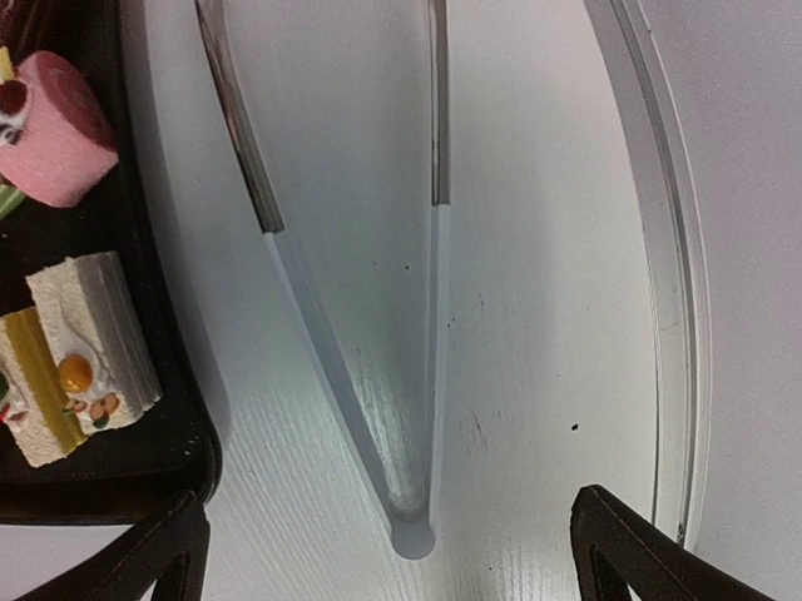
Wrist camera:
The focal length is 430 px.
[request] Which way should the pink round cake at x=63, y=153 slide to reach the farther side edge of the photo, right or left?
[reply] right
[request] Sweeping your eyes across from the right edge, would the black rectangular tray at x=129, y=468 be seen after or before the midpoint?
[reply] after
